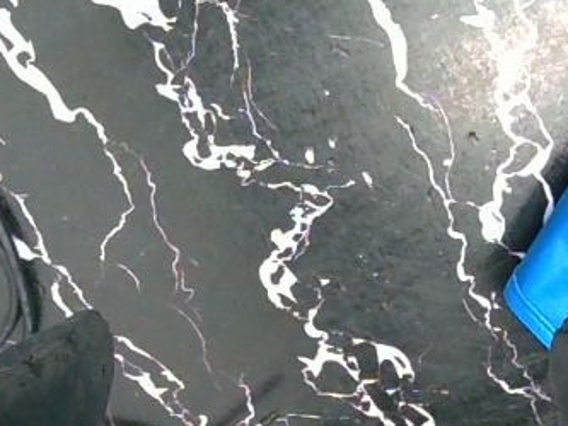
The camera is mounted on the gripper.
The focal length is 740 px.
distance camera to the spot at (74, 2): 31.2 cm
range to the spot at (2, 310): 37.2 cm
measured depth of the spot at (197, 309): 36.9 cm
